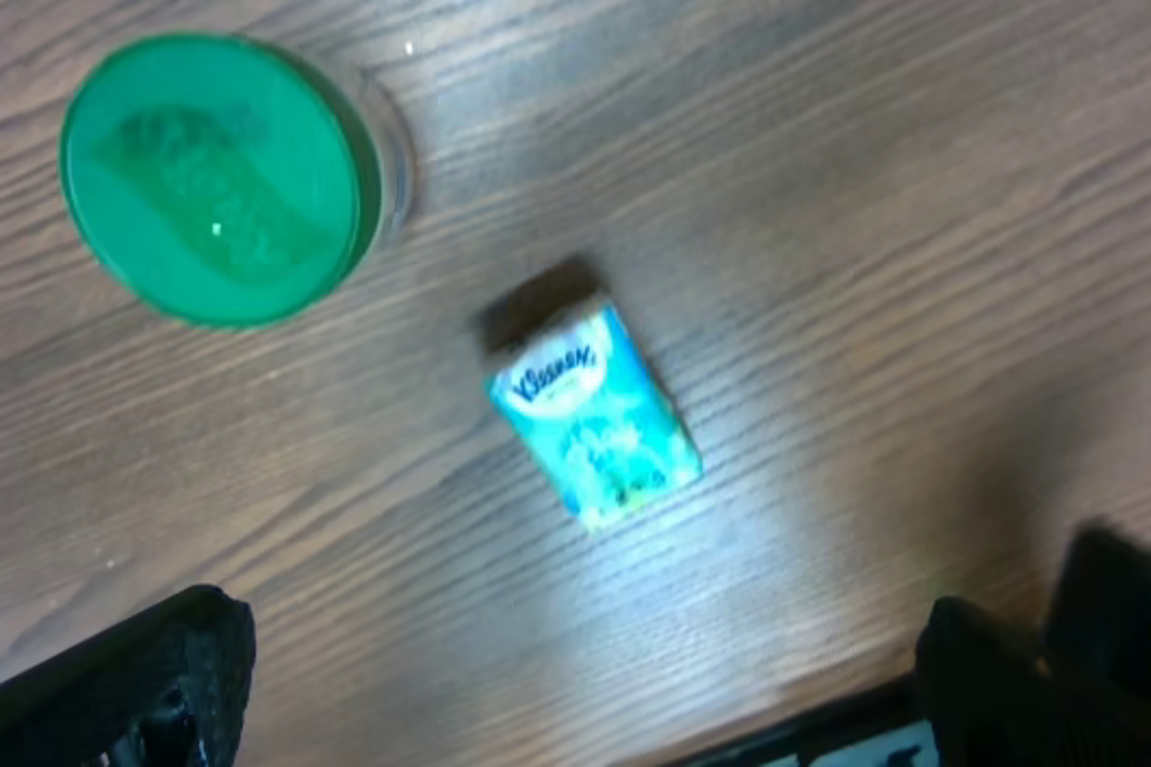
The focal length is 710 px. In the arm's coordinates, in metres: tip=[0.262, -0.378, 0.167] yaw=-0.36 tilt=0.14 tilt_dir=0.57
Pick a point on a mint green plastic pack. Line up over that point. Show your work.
Mint green plastic pack: at (579, 397)
Spot straight below the gripper: (537, 317)
Error right in the image ≈ 0.014 m
Error up in the image ≈ -0.023 m
Image right, in the arm's axes = (cos(yaw), sin(yaw)) = (cos(-0.36), sin(-0.36)) = (0.936, -0.352)
Image up, in the arm's axes = (-sin(yaw), cos(yaw)) = (0.352, 0.936)
Move = error right × image right + error up × image up = 0.014 × (0.936, -0.352) + (-0.023) × (0.352, 0.936) = (0.005, -0.026) m
New position = tip + move = (0.262, -0.378) + (0.005, -0.026) = (0.267, -0.404) m
Distance to move = √(0.005² + (-0.026)²) = 0.026 m
Lined up already (within 0.02 m)? 0.026 ≥ 0.02, so no
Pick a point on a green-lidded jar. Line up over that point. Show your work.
Green-lidded jar: at (237, 170)
Spot straight below the gripper: (537, 317)
Error right in the image ≈ -0.069 m
Error up in the image ≈ 0.054 m
Image right, in the arm's axes = (cos(yaw), sin(yaw)) = (cos(-0.36), sin(-0.36)) = (0.936, -0.352)
Image up, in the arm's axes = (-sin(yaw), cos(yaw)) = (0.352, 0.936)
Move = error right × image right + error up × image up = -0.069 × (0.936, -0.352) + 0.054 × (0.352, 0.936) = (-0.046, 0.075) m
New position = tip + move = (0.262, -0.378) + (-0.046, 0.075) = (0.216, -0.303) m
Distance to move = √((-0.046)² + 0.075²) = 0.088 m
Lined up already (within 0.02 m)? 0.088 ≥ 0.02, so no
